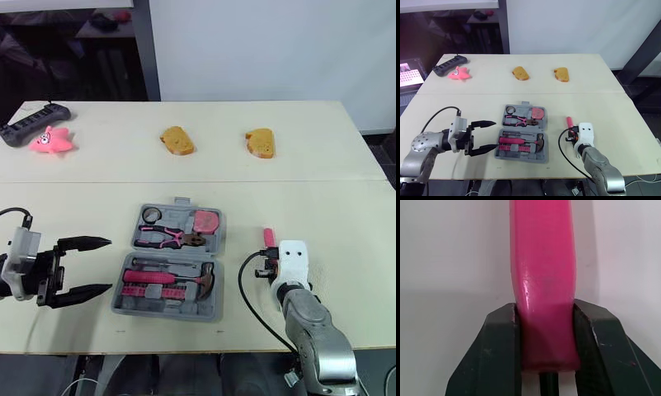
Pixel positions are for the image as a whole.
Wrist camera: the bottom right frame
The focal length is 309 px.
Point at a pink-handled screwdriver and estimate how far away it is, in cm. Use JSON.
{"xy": [540, 216], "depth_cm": 9.6}
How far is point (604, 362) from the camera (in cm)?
6.5
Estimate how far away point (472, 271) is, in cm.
10.4
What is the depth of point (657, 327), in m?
0.100
